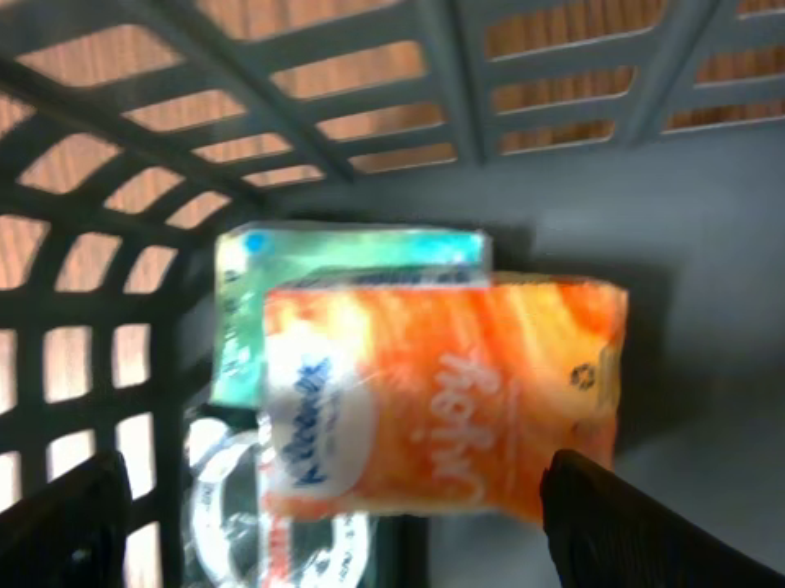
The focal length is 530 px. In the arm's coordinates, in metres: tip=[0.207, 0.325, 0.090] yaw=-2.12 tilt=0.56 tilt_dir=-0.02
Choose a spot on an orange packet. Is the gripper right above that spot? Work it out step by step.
Orange packet: at (437, 384)
Going straight down, the gripper lands at: (349, 458)
Error right in the image ≈ 0.018 m
Error up in the image ≈ 0.015 m
Image right, in the arm's axes = (cos(yaw), sin(yaw)) = (cos(-2.12), sin(-2.12)) = (-0.522, -0.853)
Image up, in the arm's axes = (-sin(yaw), cos(yaw)) = (0.853, -0.522)
Move = error right × image right + error up × image up = 0.018 × (-0.522, -0.853) + 0.015 × (0.853, -0.522) = (0.003, -0.023) m
New position = tip + move = (0.207, 0.325) + (0.003, -0.023) = (0.210, 0.302) m
Distance to move = √(0.003² + (-0.023)²) = 0.023 m
Lined up (within 0.02 m)? 0.023 ≥ 0.02, so no
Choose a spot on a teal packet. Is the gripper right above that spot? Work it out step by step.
Teal packet: at (270, 253)
Going straight down, the gripper lands at: (349, 458)
Error right in the image ≈ -0.030 m
Error up in the image ≈ 0.045 m
Image right, in the arm's axes = (cos(yaw), sin(yaw)) = (cos(-2.12), sin(-2.12)) = (-0.522, -0.853)
Image up, in the arm's axes = (-sin(yaw), cos(yaw)) = (0.853, -0.522)
Move = error right × image right + error up × image up = -0.030 × (-0.522, -0.853) + 0.045 × (0.853, -0.522) = (0.054, 0.002) m
New position = tip + move = (0.207, 0.325) + (0.054, 0.002) = (0.261, 0.327) m
Distance to move = √(0.054² + 0.002²) = 0.054 m
Lined up (within 0.02 m)? 0.054 ≥ 0.02, so no
